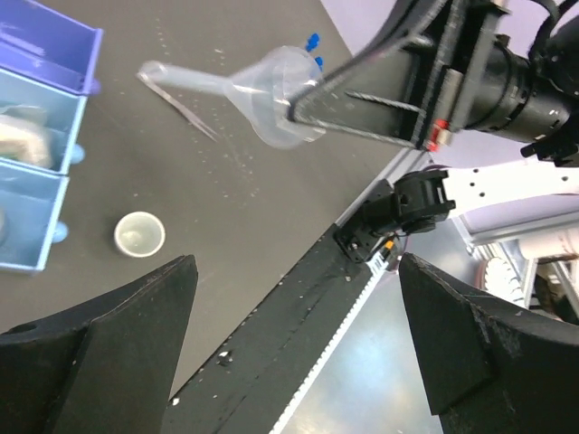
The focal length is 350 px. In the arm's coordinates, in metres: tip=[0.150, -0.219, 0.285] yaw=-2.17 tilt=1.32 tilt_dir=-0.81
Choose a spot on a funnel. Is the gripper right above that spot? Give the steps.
Funnel: pixel (262, 88)
Where the gripper would land: (127, 315)
Gap right in the image ≈ -0.003 m
Gap up in the image ≈ 0.111 m
Image right, in the arm's axes = (cos(yaw), sin(yaw)) = (cos(-2.17), sin(-2.17)) = (-0.564, -0.826)
Image up, in the arm's axes = (-sin(yaw), cos(yaw)) = (0.826, -0.564)
Move = gap right * image right + gap up * image up = -0.003 * (-0.564, -0.826) + 0.111 * (0.826, -0.564) = (0.093, -0.060) m
Target = tip + move = (0.150, -0.219) + (0.093, -0.060) = (0.243, -0.279) m
Distance to move = sqrt(0.093^2 + (-0.060)^2) = 0.111 m
Lined up (within 0.02 m)? 0.111 >= 0.02, so no
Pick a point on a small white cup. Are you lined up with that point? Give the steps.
Small white cup: pixel (139, 232)
Where the gripper would land: (127, 315)
Gap right in the image ≈ -0.005 m (measured in the arm's xy plane; from this camera angle, the point appears right of the landing spot)
Gap up in the image ≈ 0.081 m
Image right, in the arm's axes = (cos(yaw), sin(yaw)) = (cos(-2.17), sin(-2.17)) = (-0.564, -0.826)
Image up, in the arm's axes = (-sin(yaw), cos(yaw)) = (0.826, -0.564)
Move = gap right * image right + gap up * image up = -0.005 * (-0.564, -0.826) + 0.081 * (0.826, -0.564) = (0.070, -0.042) m
Target = tip + move = (0.150, -0.219) + (0.070, -0.042) = (0.220, -0.261) m
Distance to move = sqrt(0.070^2 + (-0.042)^2) = 0.082 m
Lined up (within 0.02 m)? 0.082 >= 0.02, so no
